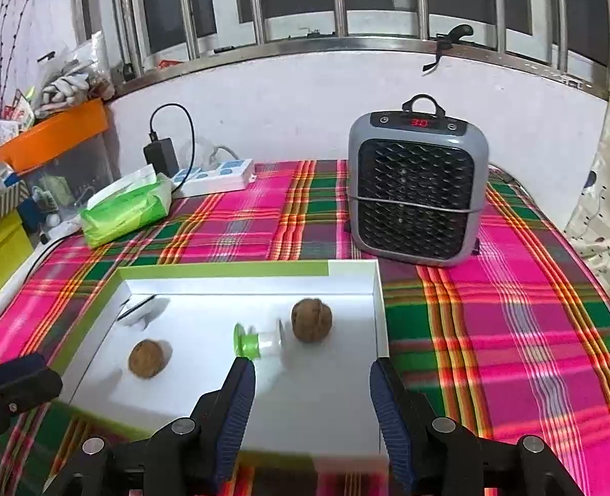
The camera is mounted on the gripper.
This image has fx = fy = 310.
### How far is the surface at <195, 115> from me, looking through this camera?
a) 0.55 m b) 0.12 m c) 0.06 m d) 0.26 m
a

### Measure the surface at <62, 145> to the surface at <295, 186>, straight line.
a) 0.12 m b) 0.45 m c) 0.24 m
b

### Distance from camera: which is greater, the surface at <260, 215> or the surface at <318, 446>?
a) the surface at <260, 215> b) the surface at <318, 446>
a

### Depth comparison between the surface at <123, 468> and the surface at <295, 186>: which is farther?
a) the surface at <295, 186> b) the surface at <123, 468>
a

### Is distance camera to the surface at <535, 299> smaller than 0.09 m?
a) No b) Yes
a

